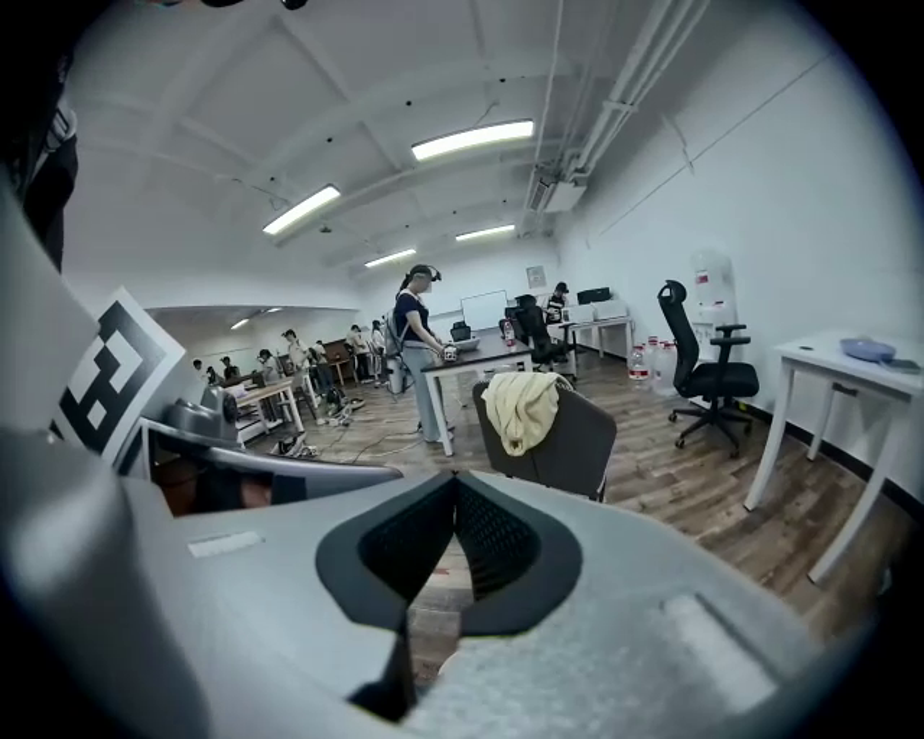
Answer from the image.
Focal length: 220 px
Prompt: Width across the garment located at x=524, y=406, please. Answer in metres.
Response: 0.176 m

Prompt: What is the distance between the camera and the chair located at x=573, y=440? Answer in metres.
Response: 0.486 m

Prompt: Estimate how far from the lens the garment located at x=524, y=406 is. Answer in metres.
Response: 0.448 m

